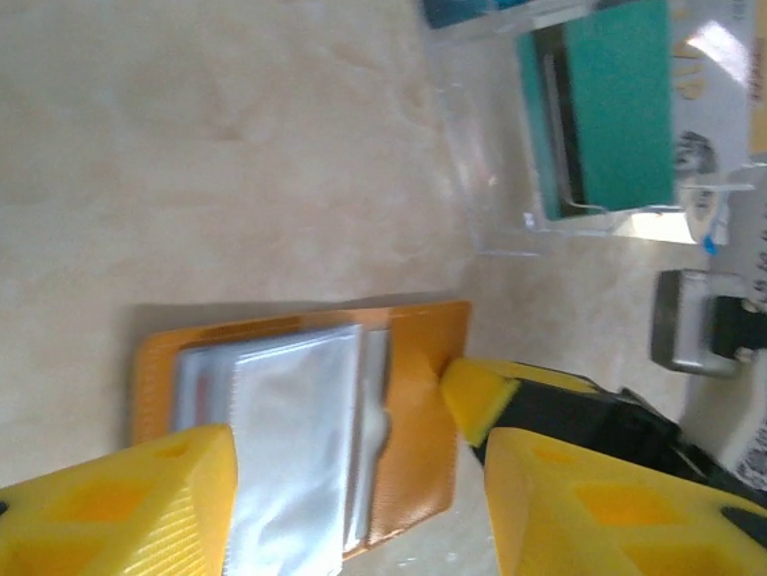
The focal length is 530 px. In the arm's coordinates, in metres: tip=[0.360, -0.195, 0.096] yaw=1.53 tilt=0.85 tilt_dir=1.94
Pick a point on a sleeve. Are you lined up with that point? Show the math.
Sleeve: pixel (293, 456)
Where the gripper would land if lowered vertically: (163, 354)
Gap right in the image: about 0.040 m
Gap up in the image: about -0.043 m
Image right, in the arm's axes = (cos(yaw), sin(yaw)) = (cos(1.53), sin(1.53)) = (0.041, 0.999)
Image up, in the arm's axes = (-sin(yaw), cos(yaw)) = (-0.999, 0.041)
Move = gap right * image right + gap up * image up = 0.040 * (0.041, 0.999) + (-0.043) * (-0.999, 0.041) = (0.045, 0.038) m
New position = tip + move = (0.360, -0.195) + (0.045, 0.038) = (0.405, -0.157) m
Length of the move = sqrt(0.045^2 + 0.038^2) = 0.059 m
Lined up (within 0.02 m)? 0.059 >= 0.02, so no
